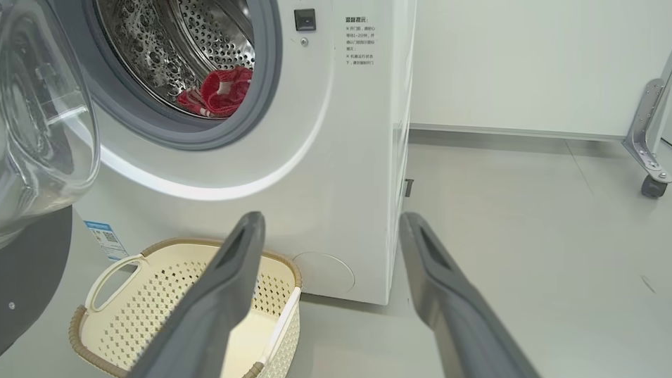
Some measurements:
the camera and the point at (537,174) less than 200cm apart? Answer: yes
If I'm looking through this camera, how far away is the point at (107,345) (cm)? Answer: 41.7cm
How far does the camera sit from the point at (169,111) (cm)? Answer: 50.2cm
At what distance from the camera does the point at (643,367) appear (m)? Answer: 0.452m
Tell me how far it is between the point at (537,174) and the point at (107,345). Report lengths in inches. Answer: 37.5in
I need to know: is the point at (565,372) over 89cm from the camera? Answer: no
